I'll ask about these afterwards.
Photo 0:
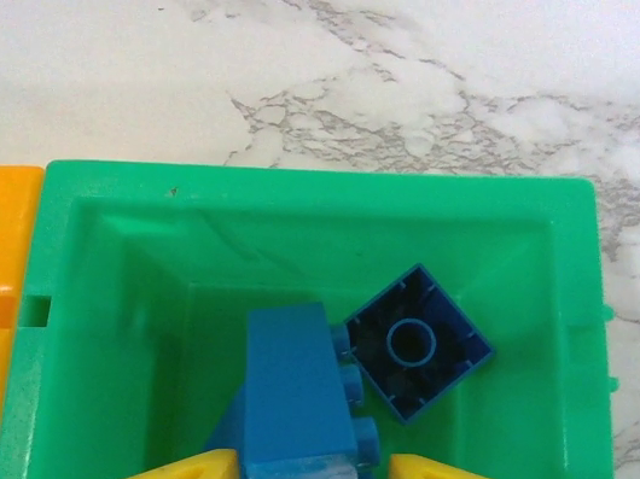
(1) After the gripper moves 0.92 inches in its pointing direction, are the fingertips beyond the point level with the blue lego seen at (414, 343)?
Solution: No
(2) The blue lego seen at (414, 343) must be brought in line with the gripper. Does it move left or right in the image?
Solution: Left
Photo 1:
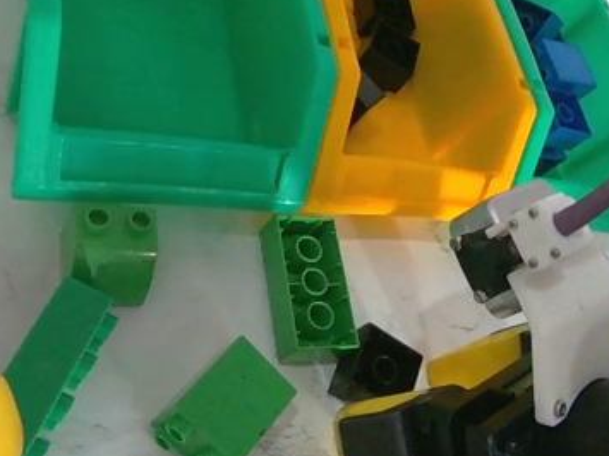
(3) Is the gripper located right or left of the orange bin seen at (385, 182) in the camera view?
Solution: Left
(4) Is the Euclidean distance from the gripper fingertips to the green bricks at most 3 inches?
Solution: No
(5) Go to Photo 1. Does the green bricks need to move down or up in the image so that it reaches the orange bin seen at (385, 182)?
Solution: Up
